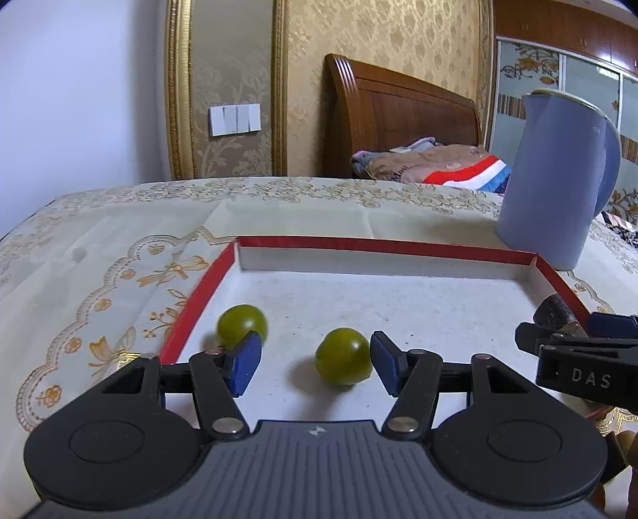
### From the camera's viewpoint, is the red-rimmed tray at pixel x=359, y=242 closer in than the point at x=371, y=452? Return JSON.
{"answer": false}

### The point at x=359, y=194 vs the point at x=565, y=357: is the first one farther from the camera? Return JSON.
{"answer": true}

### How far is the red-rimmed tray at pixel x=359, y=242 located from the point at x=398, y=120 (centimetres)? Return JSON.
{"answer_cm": 126.4}

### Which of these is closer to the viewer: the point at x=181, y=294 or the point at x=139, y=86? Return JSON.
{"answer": "point at x=181, y=294"}

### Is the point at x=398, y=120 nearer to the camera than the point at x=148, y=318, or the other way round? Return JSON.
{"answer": "point at x=148, y=318"}

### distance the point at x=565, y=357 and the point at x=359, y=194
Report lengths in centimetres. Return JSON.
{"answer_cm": 41.5}

